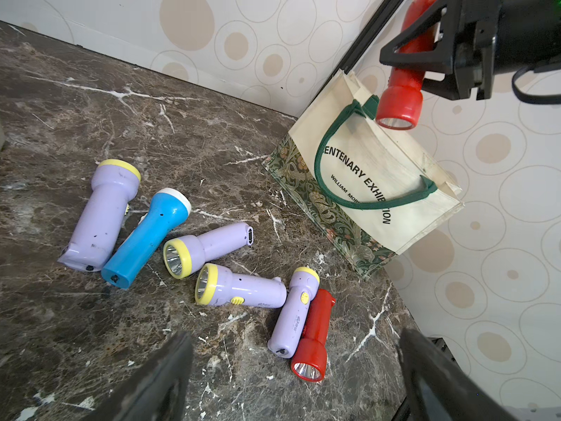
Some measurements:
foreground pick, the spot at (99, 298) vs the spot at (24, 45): spot at (99, 298)
